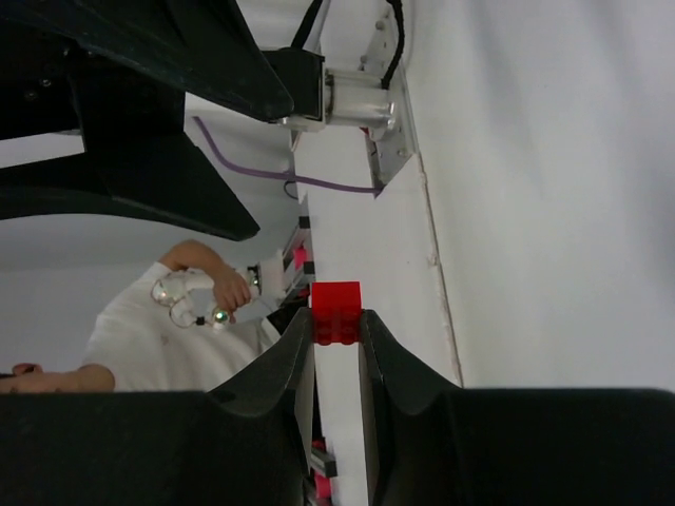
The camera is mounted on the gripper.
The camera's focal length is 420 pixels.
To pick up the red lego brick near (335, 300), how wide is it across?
around 1.5 cm
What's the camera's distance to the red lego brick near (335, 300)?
around 13.1 cm
